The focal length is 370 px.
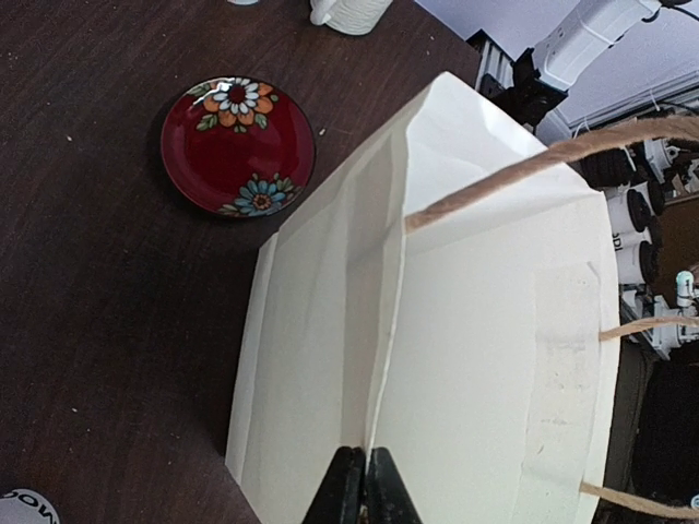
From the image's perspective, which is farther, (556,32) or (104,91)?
(556,32)

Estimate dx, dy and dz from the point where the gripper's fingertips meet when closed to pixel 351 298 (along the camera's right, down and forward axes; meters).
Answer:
(-0.004, -0.045, 0.027)

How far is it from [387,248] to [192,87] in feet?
1.138

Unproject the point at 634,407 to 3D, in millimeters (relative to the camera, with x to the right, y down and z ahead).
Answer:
(711, 349, 726)

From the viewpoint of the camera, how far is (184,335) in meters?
0.301

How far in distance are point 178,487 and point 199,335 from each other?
0.148 metres

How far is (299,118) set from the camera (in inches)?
14.31

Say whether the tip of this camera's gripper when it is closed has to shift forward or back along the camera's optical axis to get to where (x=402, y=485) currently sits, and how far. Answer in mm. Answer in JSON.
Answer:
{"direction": "back", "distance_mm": 21}

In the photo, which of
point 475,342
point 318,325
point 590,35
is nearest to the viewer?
point 318,325

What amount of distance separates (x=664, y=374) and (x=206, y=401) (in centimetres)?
105.8

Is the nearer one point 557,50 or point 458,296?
point 458,296

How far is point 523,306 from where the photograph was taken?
0.207m

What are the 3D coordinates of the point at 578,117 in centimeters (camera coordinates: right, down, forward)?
(49.1, -34.9, 67.4)

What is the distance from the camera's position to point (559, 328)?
0.194m

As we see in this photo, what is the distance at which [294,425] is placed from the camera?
154 millimetres

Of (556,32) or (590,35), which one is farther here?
(556,32)

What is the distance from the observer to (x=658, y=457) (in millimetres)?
624

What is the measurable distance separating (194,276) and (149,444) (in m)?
0.162

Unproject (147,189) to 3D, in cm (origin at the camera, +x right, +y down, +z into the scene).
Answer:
(-19.7, -7.8, 29.9)

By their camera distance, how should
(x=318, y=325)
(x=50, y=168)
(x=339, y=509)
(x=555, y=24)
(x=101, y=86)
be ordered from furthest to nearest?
1. (x=555, y=24)
2. (x=101, y=86)
3. (x=50, y=168)
4. (x=318, y=325)
5. (x=339, y=509)

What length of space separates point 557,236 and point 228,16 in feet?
1.416

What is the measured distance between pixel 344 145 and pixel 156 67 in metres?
0.233

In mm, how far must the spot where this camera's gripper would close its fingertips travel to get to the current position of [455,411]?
141

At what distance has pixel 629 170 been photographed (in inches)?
25.58

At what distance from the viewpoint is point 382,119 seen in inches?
17.26

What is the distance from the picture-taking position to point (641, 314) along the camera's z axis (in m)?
0.744

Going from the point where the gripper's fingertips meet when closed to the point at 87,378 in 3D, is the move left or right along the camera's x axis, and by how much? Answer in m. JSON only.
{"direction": "left", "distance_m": 0.238}
